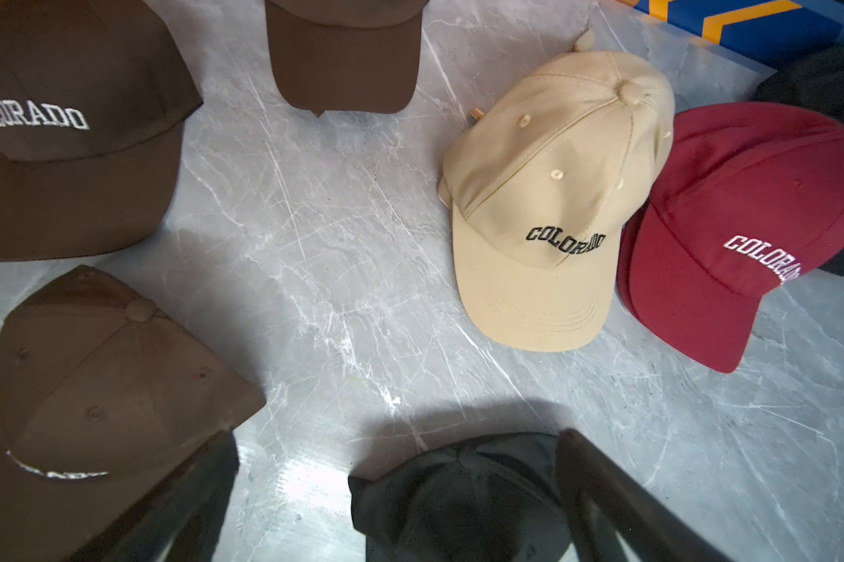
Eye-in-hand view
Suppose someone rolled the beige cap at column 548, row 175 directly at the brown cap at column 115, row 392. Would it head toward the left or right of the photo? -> left
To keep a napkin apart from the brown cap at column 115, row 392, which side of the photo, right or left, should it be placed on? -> right
